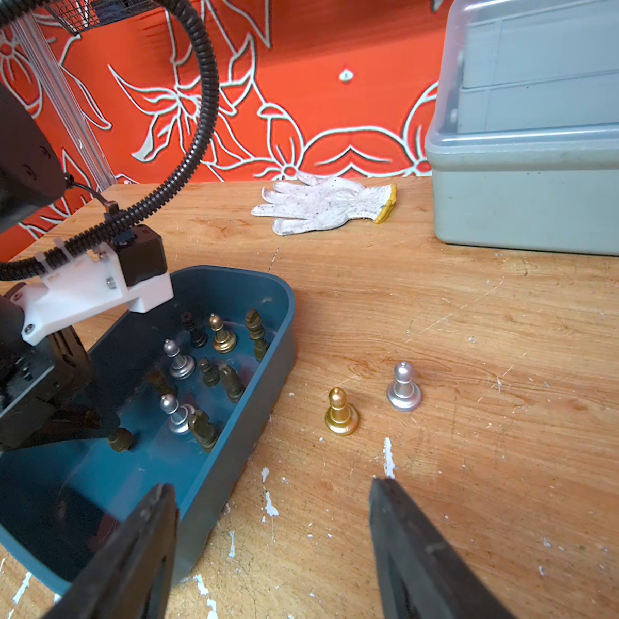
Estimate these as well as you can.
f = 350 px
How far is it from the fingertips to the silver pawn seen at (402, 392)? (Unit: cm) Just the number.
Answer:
19.7
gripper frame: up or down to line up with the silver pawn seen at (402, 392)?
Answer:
down
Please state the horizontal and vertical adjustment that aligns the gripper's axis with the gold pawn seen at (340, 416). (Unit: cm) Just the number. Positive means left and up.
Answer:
-4.9, -10.1
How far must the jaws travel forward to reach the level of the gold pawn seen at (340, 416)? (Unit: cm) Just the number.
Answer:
13.6
